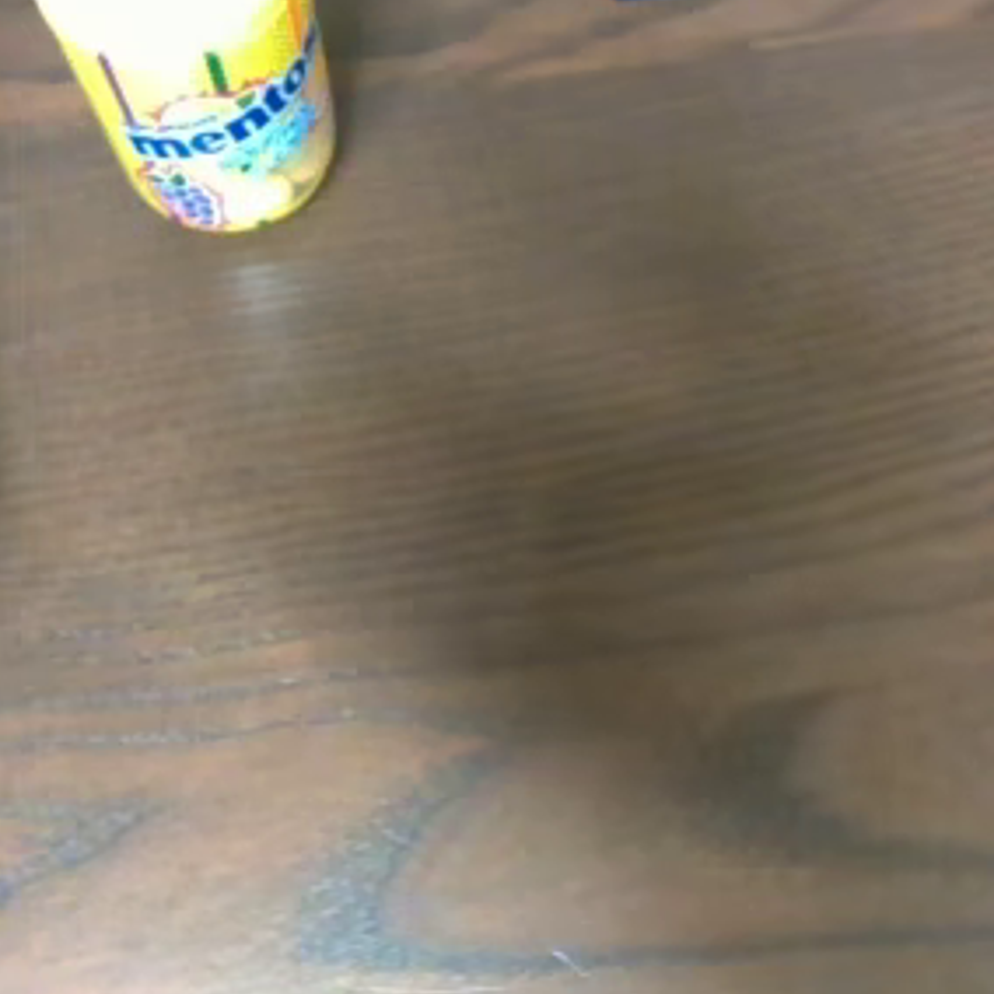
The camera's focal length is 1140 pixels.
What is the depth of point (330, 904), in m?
0.252
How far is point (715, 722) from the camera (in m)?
0.266
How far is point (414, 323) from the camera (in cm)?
29.3
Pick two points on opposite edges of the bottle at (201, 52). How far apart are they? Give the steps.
Real size ≈ 5.2 cm
Opposite edges: (77, 76), (318, 30)
Apparent size = √((318 − 77)² + (76 − 30)²) = 245 px
